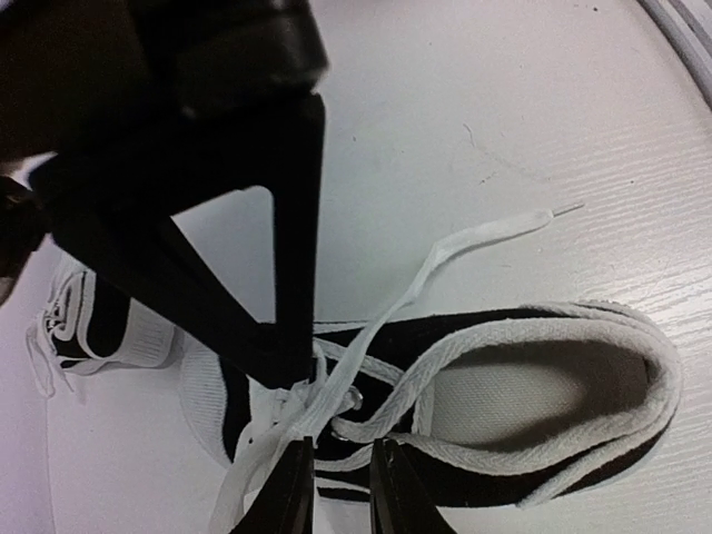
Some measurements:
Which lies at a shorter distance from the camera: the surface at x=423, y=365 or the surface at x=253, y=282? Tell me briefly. It's the surface at x=423, y=365.
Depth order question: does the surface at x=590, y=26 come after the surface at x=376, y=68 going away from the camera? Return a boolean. false
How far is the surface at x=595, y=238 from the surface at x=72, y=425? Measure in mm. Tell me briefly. Somewhere around 514 mm.
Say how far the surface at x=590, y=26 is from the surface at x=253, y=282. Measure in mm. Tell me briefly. About 282 mm apart.
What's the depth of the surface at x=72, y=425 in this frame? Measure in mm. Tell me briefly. The camera is 333 mm from the surface at x=72, y=425.
